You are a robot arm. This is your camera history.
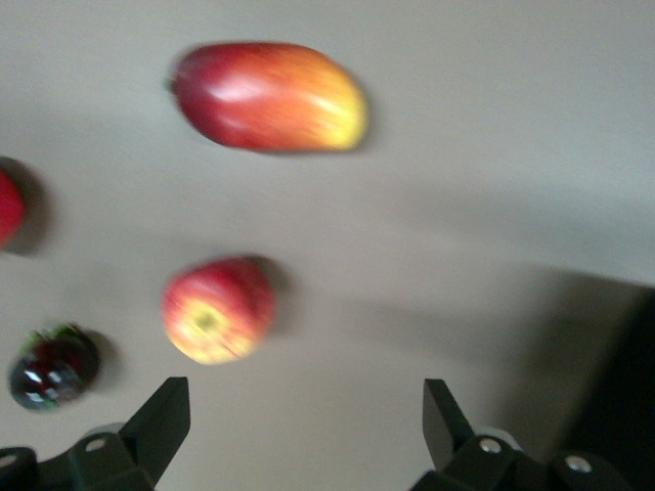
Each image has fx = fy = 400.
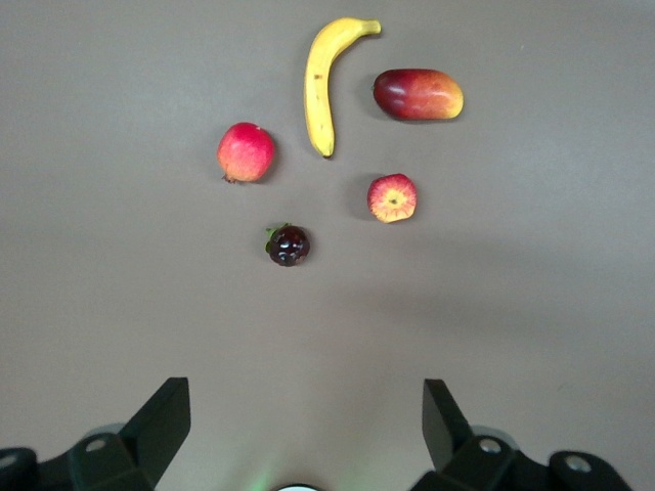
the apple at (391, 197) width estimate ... 6.6 centimeters
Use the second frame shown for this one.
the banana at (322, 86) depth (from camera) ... 53.4 centimeters
